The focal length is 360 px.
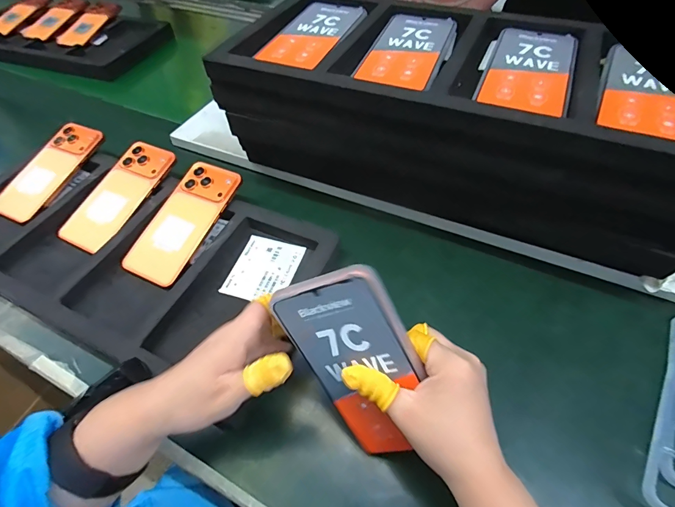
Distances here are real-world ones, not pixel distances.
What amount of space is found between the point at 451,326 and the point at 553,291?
11.7cm

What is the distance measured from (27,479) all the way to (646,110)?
0.528m

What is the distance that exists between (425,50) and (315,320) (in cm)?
31.7

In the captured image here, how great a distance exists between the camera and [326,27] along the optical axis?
426 mm

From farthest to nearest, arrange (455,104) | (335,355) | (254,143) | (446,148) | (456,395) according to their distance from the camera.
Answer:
(254,143) > (446,148) > (455,104) > (335,355) > (456,395)

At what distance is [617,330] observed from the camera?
0.363m

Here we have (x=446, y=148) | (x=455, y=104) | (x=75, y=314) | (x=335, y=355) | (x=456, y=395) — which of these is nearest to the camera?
(x=456, y=395)

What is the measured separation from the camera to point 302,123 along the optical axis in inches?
15.24

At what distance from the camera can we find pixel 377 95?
315 mm

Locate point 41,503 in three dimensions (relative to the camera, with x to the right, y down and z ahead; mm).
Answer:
(-187, 158, 227)

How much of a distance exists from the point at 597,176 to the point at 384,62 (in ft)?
0.734

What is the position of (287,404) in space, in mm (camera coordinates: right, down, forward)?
(-53, 159, 378)

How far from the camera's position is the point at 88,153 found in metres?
0.512

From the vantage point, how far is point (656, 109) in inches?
11.71

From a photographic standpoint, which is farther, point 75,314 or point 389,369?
point 75,314

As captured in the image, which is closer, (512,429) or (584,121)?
(584,121)

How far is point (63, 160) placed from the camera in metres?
0.524

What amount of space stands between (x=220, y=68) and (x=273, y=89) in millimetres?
60

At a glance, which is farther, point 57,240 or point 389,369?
point 57,240

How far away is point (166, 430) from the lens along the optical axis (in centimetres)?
24.0

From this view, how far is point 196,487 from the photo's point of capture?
45.5 centimetres

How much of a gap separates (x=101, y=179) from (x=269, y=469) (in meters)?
0.423

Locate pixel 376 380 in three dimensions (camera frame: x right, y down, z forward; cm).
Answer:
(2.6, 8.5, 24.0)
